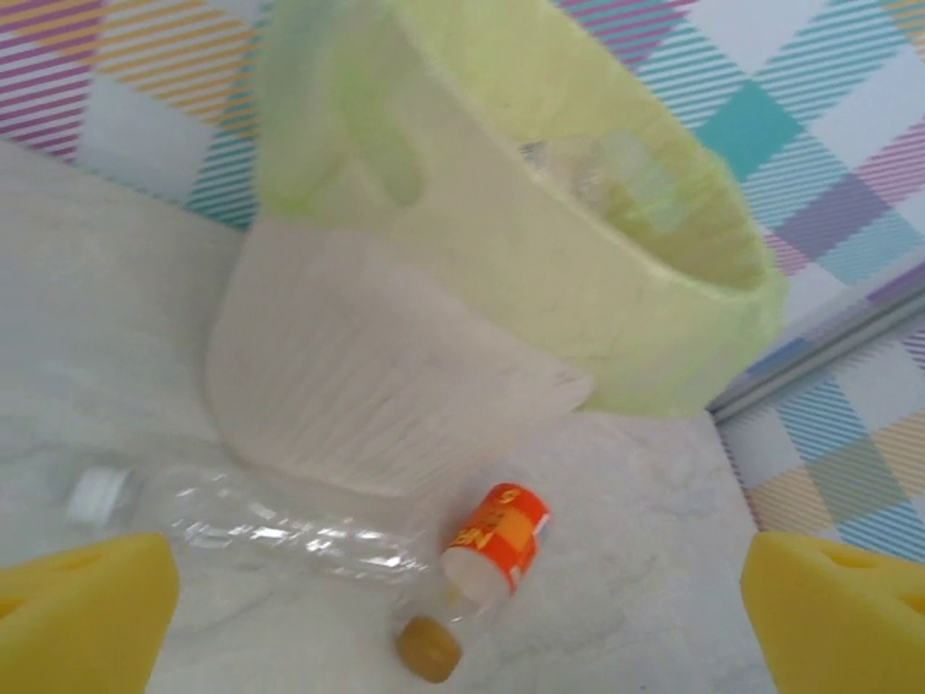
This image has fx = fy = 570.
- Using the camera on the wrist, should the hand be nudged up or down to point right at the bottle at pixel 451,606?
= down
- How far in front of the end effector tip, along its axis, is the bottle at pixel 451,606 (cm)? Number only.
= 19.5
